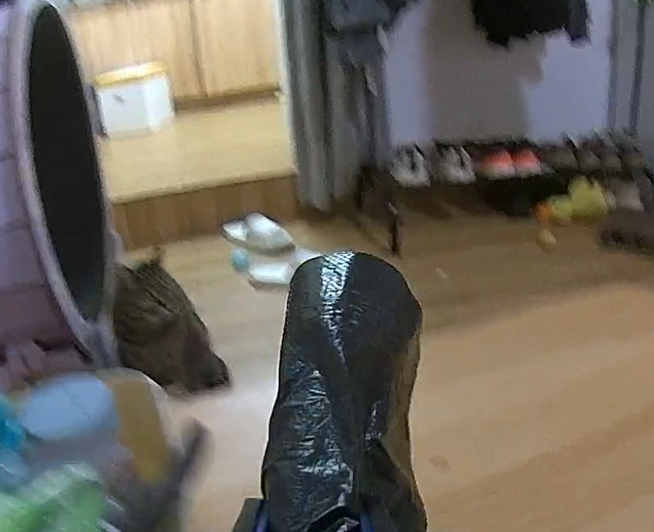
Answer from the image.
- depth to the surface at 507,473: 33.4 centimetres.
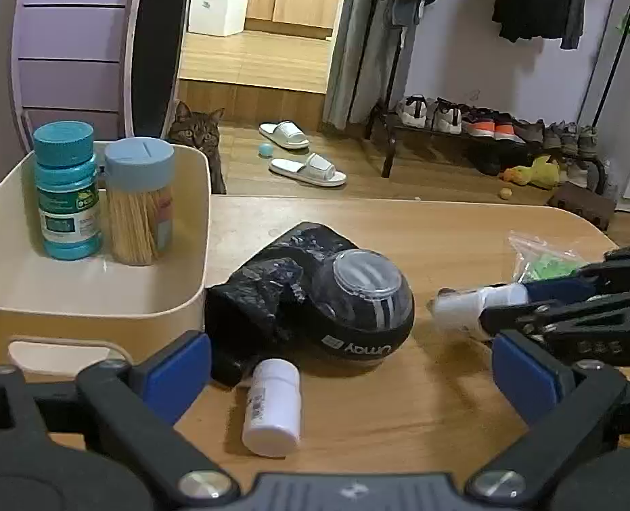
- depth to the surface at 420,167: 199.4 centimetres.
